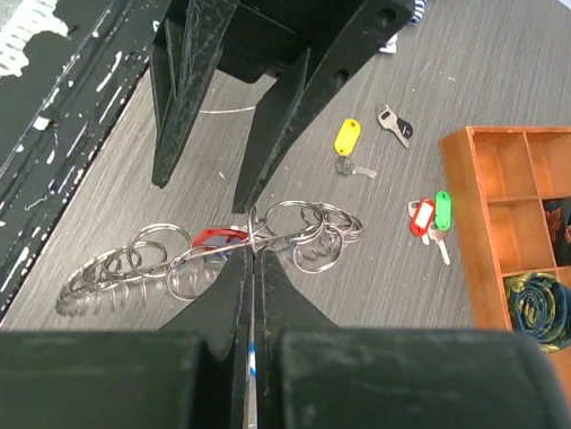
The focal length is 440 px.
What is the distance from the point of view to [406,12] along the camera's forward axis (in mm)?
180

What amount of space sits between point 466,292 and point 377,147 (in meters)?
0.202

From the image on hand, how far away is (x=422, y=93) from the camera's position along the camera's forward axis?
570mm

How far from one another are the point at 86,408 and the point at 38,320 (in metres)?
0.400

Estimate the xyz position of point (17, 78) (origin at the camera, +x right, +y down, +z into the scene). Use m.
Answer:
(-0.250, -0.127, 0.395)

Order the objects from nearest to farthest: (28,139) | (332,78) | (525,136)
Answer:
(332,78), (28,139), (525,136)

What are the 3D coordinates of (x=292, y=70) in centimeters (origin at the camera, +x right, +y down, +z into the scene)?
(0.4, -7.1, 21.9)

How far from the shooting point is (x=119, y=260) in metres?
0.401

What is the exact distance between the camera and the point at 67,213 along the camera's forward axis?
39.2 cm

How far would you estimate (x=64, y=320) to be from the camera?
1.235ft

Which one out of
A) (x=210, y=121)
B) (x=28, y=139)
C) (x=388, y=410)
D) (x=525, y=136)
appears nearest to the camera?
(x=388, y=410)

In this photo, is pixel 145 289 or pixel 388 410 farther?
pixel 145 289

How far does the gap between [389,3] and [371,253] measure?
0.352 meters

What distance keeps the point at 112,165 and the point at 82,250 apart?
0.277 feet

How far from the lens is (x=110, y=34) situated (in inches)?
17.13

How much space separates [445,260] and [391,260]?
0.242 feet

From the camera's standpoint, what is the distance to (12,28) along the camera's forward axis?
401mm

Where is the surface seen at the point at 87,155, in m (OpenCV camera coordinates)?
(-0.187, -0.056, 0.407)

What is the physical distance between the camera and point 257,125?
0.236m

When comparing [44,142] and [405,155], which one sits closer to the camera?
[44,142]

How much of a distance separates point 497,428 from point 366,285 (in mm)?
468

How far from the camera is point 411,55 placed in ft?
1.882

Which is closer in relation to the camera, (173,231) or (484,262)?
(173,231)
